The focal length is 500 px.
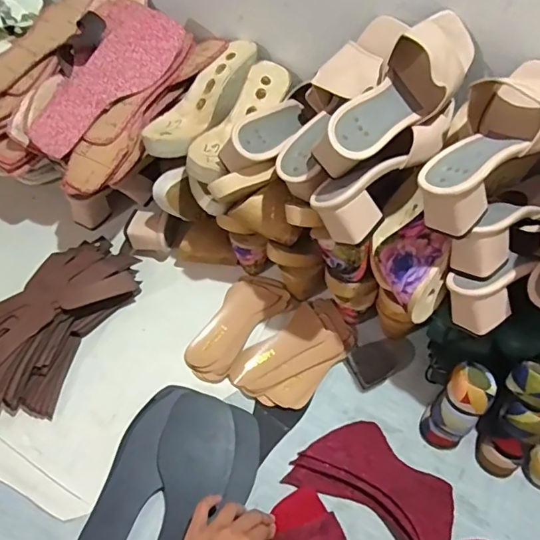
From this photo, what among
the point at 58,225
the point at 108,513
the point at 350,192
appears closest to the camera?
the point at 350,192

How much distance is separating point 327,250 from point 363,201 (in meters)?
0.088

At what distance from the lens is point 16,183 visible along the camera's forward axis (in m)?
0.863

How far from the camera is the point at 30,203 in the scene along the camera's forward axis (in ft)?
2.857

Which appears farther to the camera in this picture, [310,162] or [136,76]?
[136,76]

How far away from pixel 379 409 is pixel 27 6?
0.843 meters

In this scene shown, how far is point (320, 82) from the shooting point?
577mm

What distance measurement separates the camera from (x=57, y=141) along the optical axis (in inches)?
26.28

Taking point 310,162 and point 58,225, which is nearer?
point 310,162

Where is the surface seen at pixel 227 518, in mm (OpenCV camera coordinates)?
(-45, 263, 526)

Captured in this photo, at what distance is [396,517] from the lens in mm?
570

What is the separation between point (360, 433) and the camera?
2.095 feet

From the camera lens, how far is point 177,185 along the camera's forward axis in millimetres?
677

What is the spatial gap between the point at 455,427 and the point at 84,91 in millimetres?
650

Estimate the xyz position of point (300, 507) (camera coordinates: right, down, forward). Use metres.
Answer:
(0.036, 0.283, 0.593)

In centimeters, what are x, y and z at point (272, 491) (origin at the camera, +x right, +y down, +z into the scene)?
(0.4, 26.9, 60.7)

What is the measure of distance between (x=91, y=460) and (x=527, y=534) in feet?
1.745

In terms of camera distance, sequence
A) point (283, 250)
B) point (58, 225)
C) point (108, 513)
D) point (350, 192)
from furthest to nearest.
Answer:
point (58, 225) → point (283, 250) → point (108, 513) → point (350, 192)

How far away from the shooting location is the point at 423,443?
652mm

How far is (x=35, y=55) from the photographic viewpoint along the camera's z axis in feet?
2.335

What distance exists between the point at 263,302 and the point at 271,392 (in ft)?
0.433

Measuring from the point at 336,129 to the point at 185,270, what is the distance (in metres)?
0.378

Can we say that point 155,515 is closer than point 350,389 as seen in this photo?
Yes
